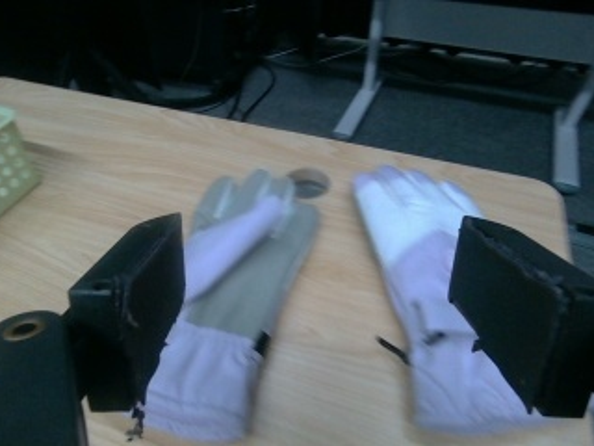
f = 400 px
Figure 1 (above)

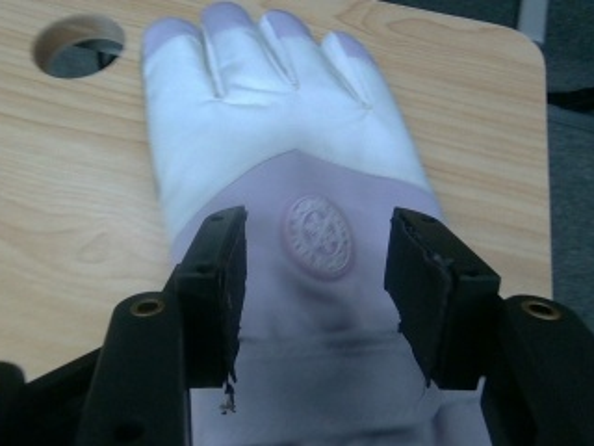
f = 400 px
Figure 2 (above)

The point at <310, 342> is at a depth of 10.4cm.
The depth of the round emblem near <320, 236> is 13.3cm.
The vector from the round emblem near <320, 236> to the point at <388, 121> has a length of 6.3cm.
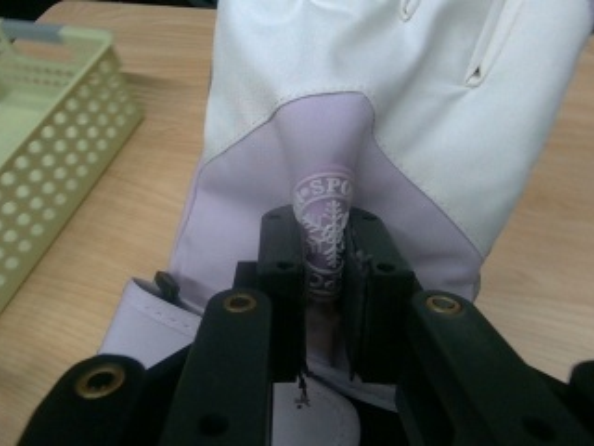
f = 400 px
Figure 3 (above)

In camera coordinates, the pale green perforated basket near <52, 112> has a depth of 28.6cm.
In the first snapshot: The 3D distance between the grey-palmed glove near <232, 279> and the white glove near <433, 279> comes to 15.2cm.
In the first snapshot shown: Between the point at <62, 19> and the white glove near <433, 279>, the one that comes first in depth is the white glove near <433, 279>.
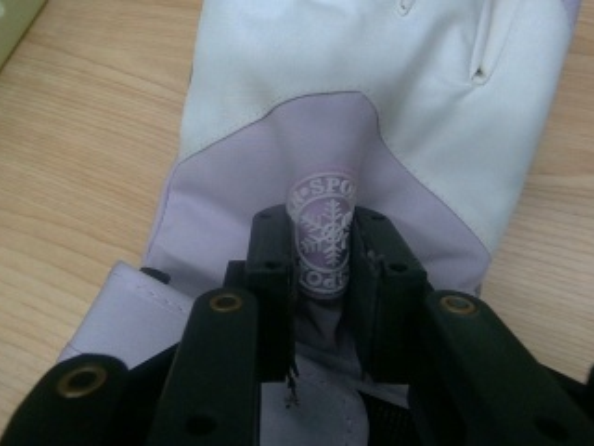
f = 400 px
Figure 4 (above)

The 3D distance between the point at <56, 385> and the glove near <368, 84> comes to 8.7cm.
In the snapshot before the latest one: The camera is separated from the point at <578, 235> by 26.6cm.
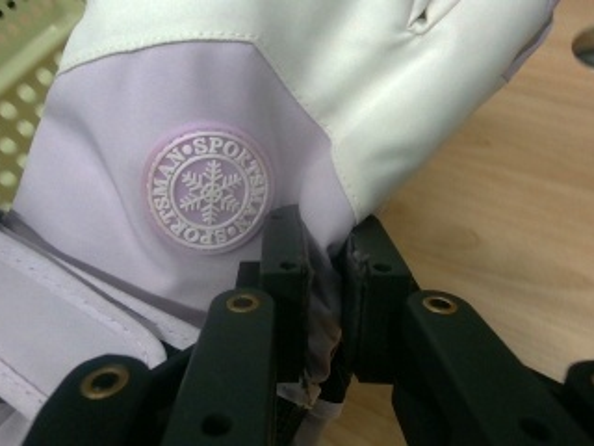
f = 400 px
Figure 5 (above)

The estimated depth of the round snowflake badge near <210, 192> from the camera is 9.2cm.
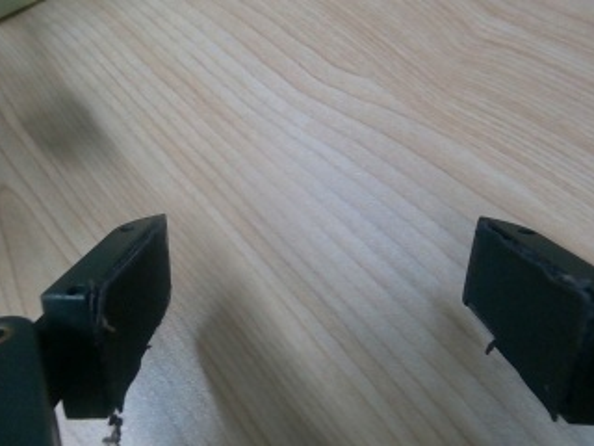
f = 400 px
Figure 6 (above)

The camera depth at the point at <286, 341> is 10.9cm.
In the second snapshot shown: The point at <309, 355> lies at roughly 10.2cm from the camera.
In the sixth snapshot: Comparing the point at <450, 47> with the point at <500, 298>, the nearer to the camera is the point at <500, 298>.
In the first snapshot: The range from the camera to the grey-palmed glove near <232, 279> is 31.4cm.
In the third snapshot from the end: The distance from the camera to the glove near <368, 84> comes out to 9.8cm.
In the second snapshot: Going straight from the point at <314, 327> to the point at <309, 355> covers 0.7cm.
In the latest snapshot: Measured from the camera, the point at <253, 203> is 13.1cm away.
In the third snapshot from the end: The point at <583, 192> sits 16.3cm from the camera.
